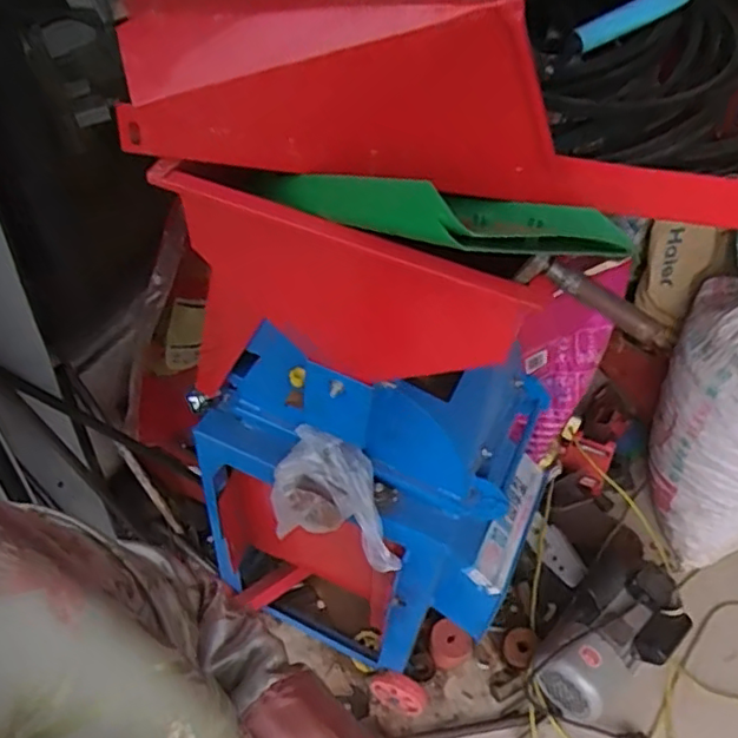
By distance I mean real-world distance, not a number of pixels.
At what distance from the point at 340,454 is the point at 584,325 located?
1.979ft

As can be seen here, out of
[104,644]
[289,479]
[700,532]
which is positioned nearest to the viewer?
[104,644]

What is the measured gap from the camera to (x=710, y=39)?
63.1 cm

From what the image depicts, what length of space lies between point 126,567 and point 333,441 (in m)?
0.553

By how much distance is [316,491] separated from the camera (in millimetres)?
891

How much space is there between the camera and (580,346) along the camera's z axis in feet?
4.325

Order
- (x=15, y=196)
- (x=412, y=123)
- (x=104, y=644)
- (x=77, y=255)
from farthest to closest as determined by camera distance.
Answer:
(x=77, y=255) → (x=15, y=196) → (x=412, y=123) → (x=104, y=644)

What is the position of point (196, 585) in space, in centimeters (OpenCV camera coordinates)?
(-10.2, 12.8, 42.0)

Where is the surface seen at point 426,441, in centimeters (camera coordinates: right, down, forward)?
(7.6, 9.7, 94.9)

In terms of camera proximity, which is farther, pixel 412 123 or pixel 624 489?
pixel 624 489

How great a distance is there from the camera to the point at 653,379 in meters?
1.696

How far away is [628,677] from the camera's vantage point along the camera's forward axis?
138.6 cm

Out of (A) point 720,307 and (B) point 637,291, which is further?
(B) point 637,291

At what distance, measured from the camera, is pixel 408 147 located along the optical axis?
0.594 meters

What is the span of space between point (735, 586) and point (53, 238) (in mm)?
1557

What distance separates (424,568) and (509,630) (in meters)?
0.507

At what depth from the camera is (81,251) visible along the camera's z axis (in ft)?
4.512

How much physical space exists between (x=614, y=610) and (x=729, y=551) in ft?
1.271

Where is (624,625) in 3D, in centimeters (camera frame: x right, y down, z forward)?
(46.9, 47.1, 130.7)

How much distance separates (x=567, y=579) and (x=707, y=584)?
1.058 feet

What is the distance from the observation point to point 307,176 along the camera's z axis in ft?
2.041

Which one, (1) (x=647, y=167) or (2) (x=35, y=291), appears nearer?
(1) (x=647, y=167)

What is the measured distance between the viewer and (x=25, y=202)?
4.162 ft
